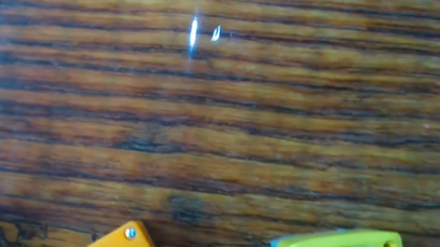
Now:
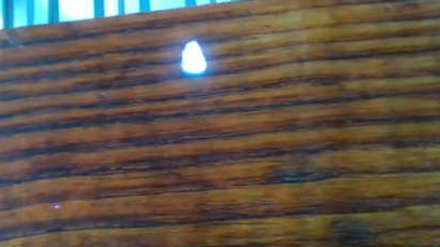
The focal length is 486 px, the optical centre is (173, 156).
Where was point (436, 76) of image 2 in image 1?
[309, 69]
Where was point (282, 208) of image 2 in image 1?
[123, 174]
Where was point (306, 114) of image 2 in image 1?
[170, 85]
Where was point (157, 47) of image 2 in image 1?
out of view
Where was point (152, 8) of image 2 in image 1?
out of view
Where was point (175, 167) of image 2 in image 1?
[26, 114]
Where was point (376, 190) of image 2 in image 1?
[222, 173]
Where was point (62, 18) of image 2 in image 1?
out of view
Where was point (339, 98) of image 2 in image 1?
[206, 74]
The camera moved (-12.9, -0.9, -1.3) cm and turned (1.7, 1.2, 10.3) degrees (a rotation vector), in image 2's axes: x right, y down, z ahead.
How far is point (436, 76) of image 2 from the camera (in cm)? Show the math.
Same point in image 1: (309, 69)
Lens distortion: small
With the camera's turn undone = (309, 69) rotated by (-1.7, -1.2, -10.3) degrees = (281, 62)
Disparity in x = 281 - 436 = -155 px
Pixels from centre = 281 - 173 = 108 px
Depth = (focal length * move right - pixels from centre * move ahead) / disparity = (486 * (-12.9) - 108 * (-1.3)) / (-155) = (-6269.4 - (-140.4)) / (-155) = -6129 / (-155) = 39.5 cm
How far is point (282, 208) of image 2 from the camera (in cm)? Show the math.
Same point in image 1: (123, 174)
Lens distortion: small
With the camera's turn undone = (123, 174) rotated by (-1.7, -1.2, -10.3) degrees = (118, 198)
Disparity in x = 118 - 282 = -164 px
Pixels from centre = 118 - 173 = -55 px
Depth = (focal length * move right - pixels from centre * move ahead) / disparity = (486 * (-12.9) - (-55) * (-1.3)) / (-164) = (-6269.4 - 71.5) / (-164) = -6340.9 / (-164) = 38.7 cm
